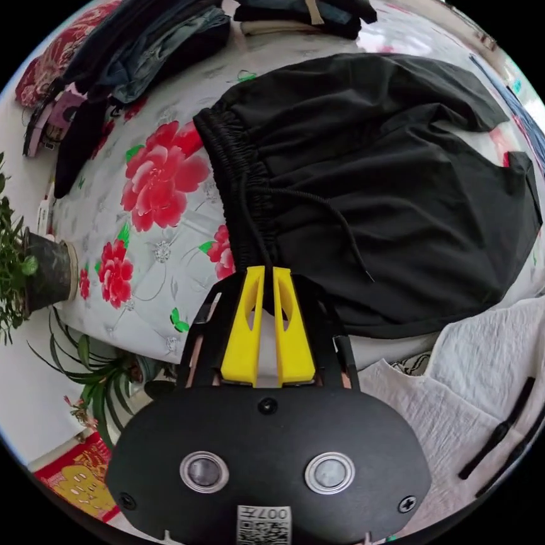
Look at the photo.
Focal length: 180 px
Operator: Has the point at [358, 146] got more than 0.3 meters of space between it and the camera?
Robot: no
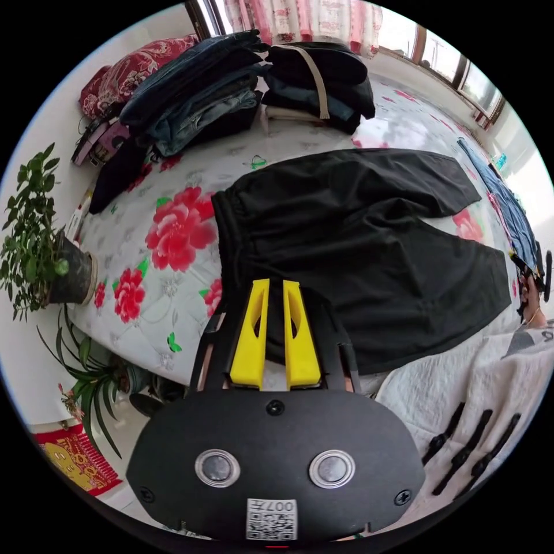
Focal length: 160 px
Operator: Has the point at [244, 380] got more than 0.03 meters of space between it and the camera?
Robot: yes
